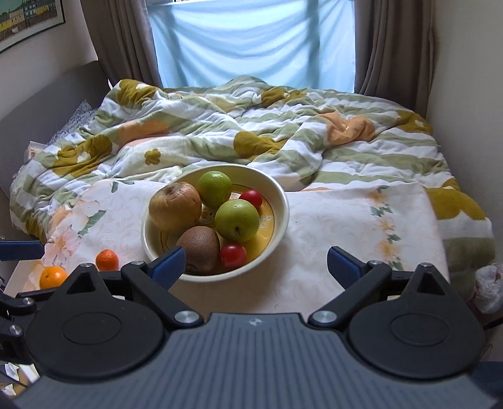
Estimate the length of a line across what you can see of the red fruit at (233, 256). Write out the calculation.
Real span ≈ 2.9 cm
Edges: (219, 256), (246, 256)
Apparent span = 246 - 219 = 27 px
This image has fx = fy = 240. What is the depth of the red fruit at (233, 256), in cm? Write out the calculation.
Depth = focal length × real span / apparent span = 240 × 2.9 / 27 = 25.8 cm
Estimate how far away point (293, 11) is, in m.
1.04
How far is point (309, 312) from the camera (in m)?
0.22
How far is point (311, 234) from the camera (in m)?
0.30
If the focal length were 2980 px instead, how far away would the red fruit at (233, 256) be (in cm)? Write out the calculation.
Depth = focal length × real span / apparent span = 2980 × 2.9 / 27 = 320.1 cm
